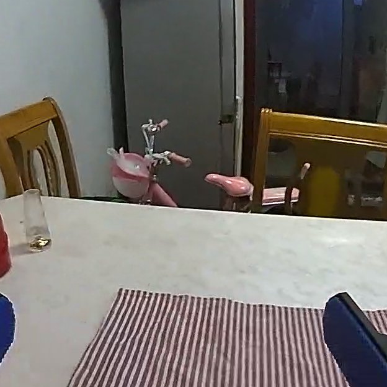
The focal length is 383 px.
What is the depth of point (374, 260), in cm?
63.7
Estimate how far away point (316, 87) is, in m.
2.603
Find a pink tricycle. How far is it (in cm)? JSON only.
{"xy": [131, 177], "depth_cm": 163.6}
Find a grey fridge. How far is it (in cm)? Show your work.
Pixel: (178, 72)
Edges: (125, 84), (235, 85)
Apparent span = √((235 − 125)² + (85 − 84)²) = 110 px
Physical span ≈ 56.9 cm
Depth = focal length × physical span / apparent span = 383 × 56.9 / 110 = 198.1 cm
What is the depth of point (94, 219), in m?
0.825
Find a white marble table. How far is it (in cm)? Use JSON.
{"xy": [230, 252], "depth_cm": 68.9}
